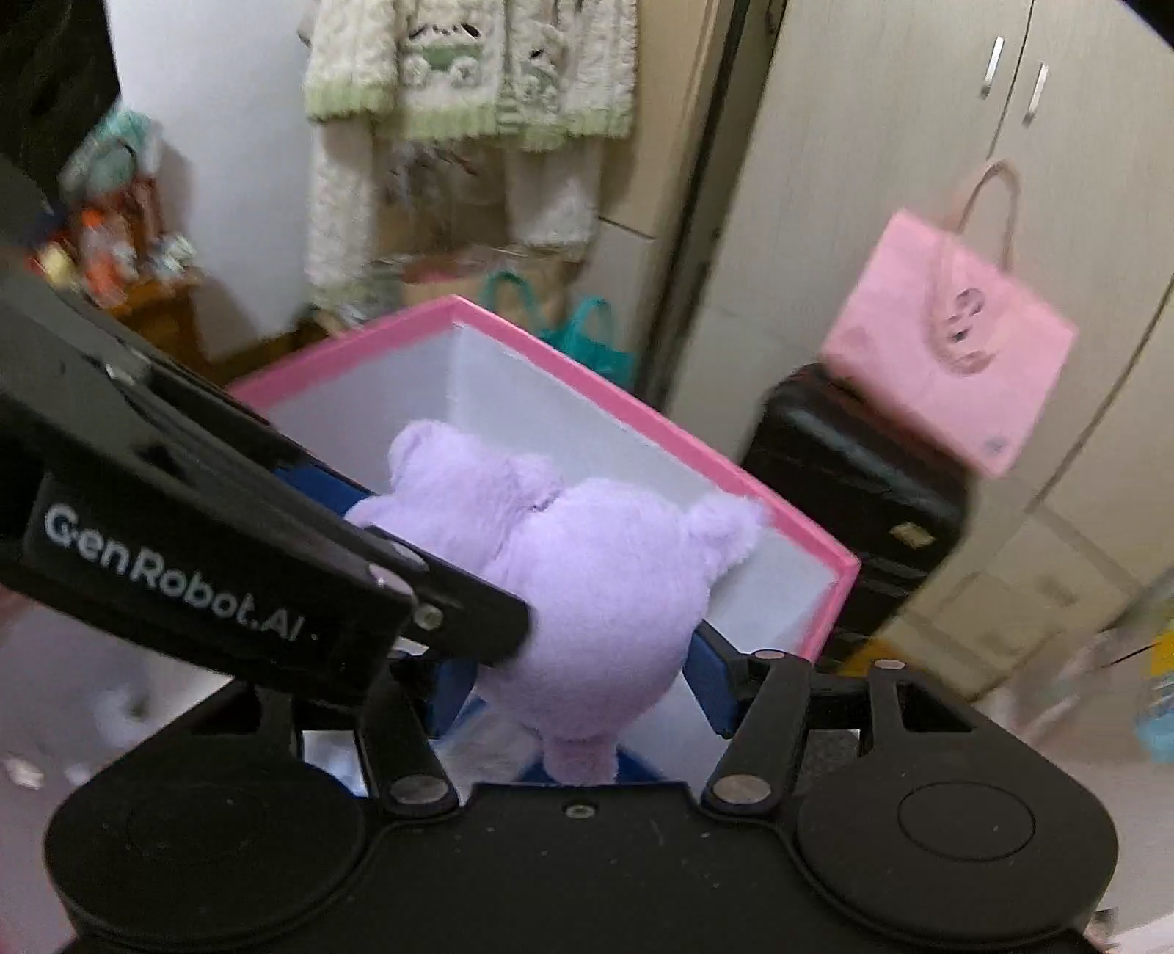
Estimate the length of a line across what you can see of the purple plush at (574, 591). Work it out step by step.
Actual size ≈ 5.4 cm
Edge pixels: (503, 549), (684, 657)
Apparent size = √((684 - 503)² + (657 - 549)²) = 211 px
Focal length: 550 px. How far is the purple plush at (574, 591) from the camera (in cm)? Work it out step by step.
Depth = focal length · actual size / apparent size = 550 · 5.4 / 211 = 14.1 cm
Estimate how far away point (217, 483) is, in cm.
5.9
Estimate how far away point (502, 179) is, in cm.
105.3
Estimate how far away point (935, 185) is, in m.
0.560
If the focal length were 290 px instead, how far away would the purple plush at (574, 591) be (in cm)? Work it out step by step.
Depth = focal length · actual size / apparent size = 290 · 5.4 / 211 = 7.4 cm
